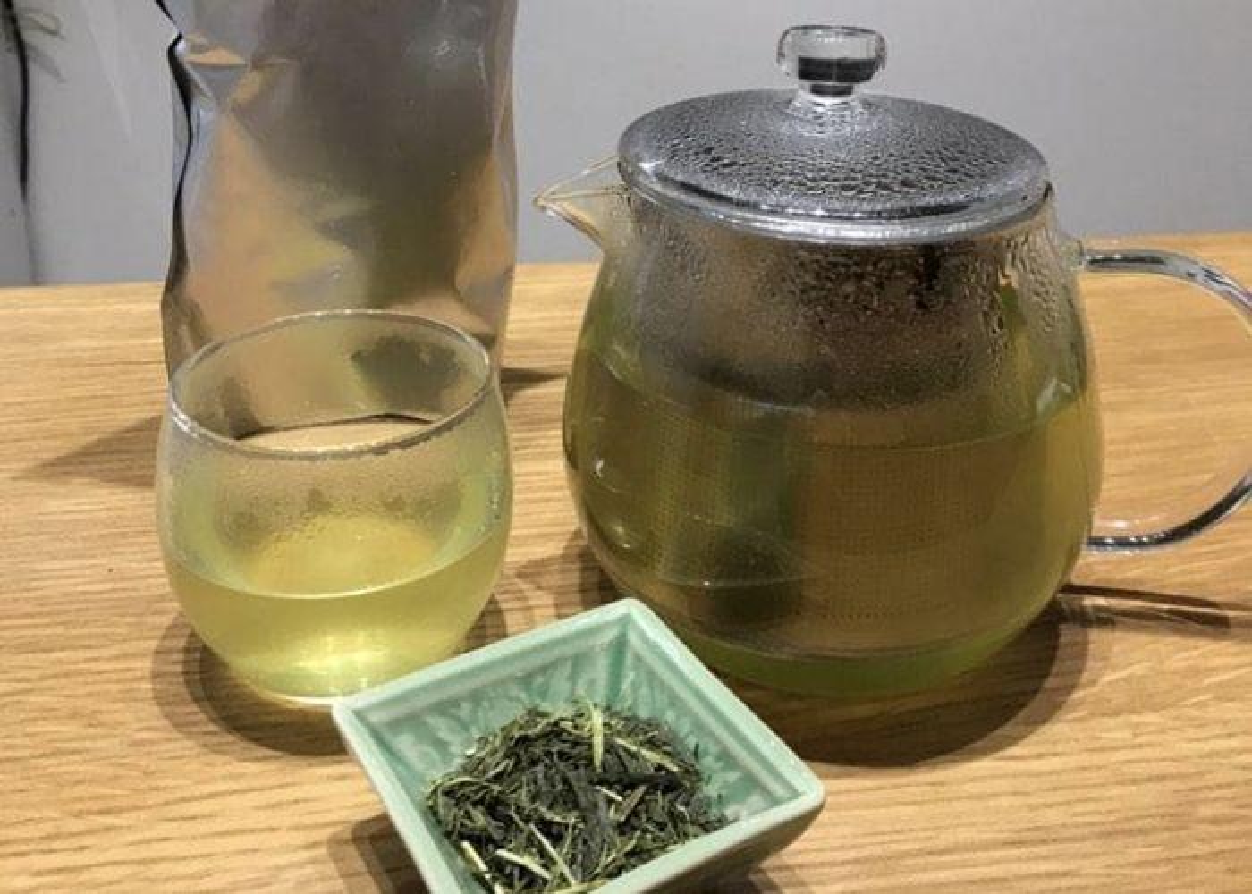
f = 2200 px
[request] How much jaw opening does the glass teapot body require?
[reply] 4.4 inches
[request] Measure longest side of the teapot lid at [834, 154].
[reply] 3.5 inches
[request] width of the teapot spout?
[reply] 0.8 inches
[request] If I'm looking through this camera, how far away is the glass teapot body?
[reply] 17.7 inches
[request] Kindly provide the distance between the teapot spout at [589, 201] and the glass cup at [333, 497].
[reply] 3.5 inches
